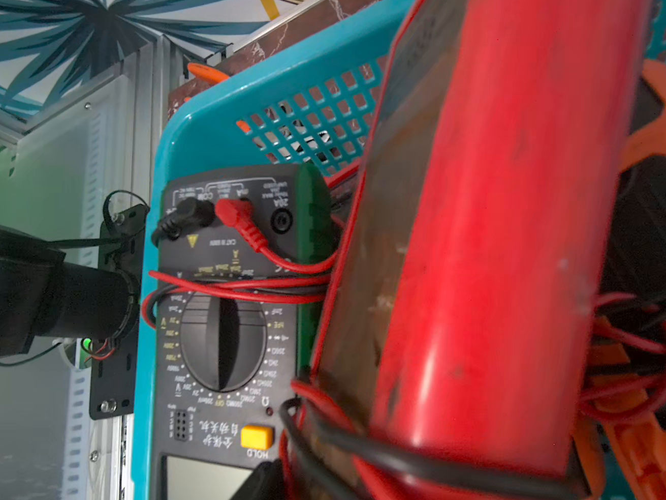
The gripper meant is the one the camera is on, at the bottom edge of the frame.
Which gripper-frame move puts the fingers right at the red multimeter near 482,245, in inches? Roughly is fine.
It's 1 inch to the right, 3 inches up and 1 inch back.
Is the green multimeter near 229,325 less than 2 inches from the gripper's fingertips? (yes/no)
No.
